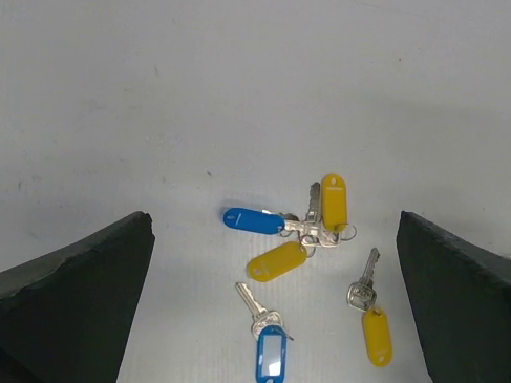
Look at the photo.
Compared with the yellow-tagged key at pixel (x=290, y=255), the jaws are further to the left in the image.
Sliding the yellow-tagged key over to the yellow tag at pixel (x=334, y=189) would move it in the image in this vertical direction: up.
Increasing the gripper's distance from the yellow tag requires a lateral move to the left.
